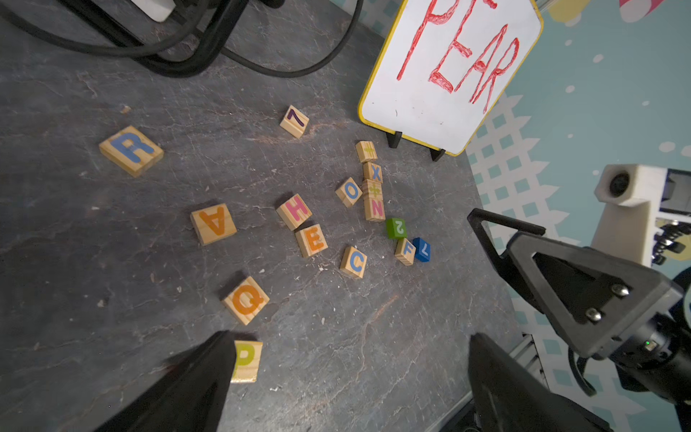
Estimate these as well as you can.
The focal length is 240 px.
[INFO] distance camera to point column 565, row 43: 55.7 cm
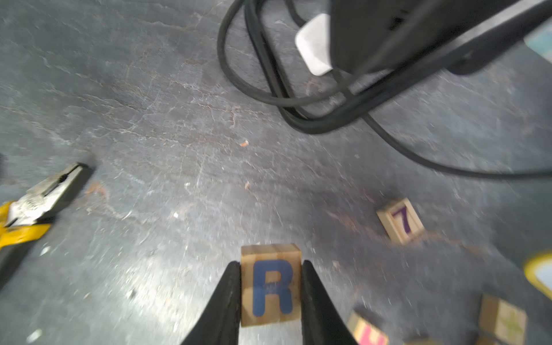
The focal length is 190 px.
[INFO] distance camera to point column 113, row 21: 21.1 cm
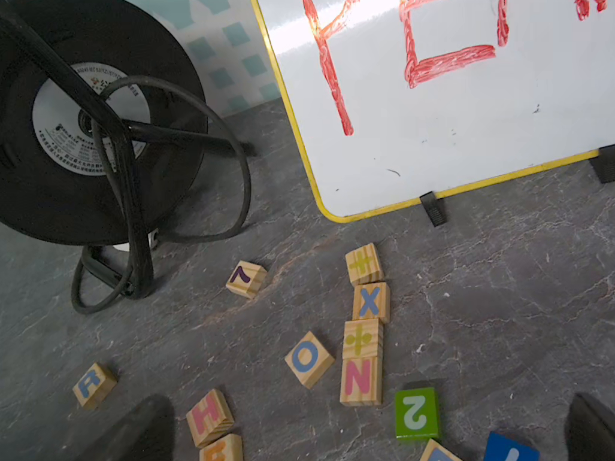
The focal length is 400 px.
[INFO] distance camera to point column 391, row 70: 34.5 cm
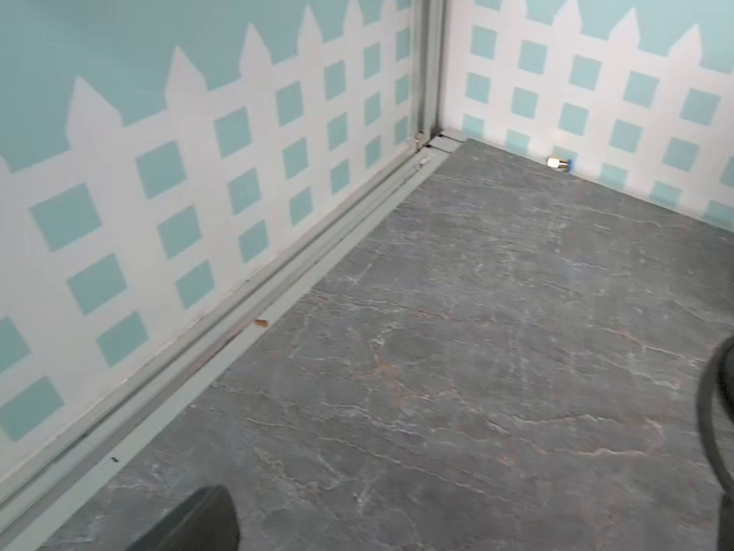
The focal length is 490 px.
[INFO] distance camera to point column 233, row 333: 41.7 cm
